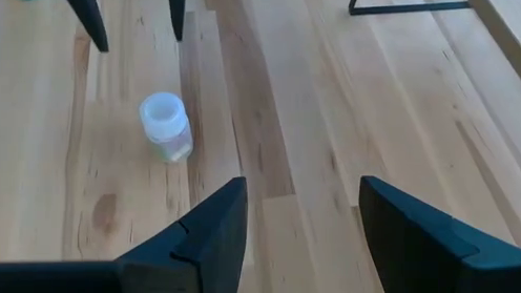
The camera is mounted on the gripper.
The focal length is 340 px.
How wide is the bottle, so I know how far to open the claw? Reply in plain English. It measures about 3.3 cm.
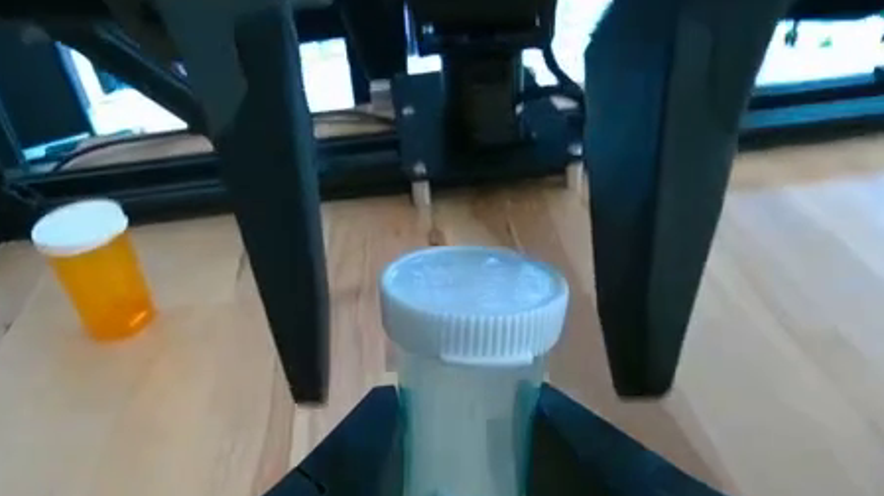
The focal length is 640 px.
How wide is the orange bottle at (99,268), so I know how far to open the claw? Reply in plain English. It measures about 3.9 cm.
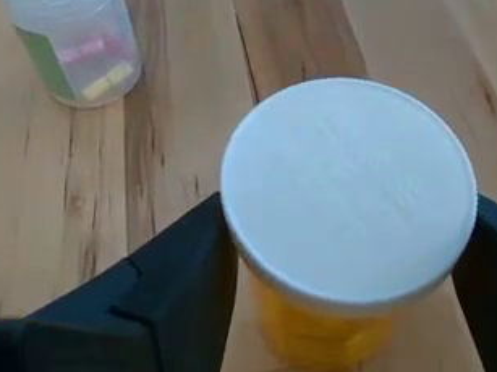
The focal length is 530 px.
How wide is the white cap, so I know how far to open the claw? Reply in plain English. It measures about 4.4 cm.
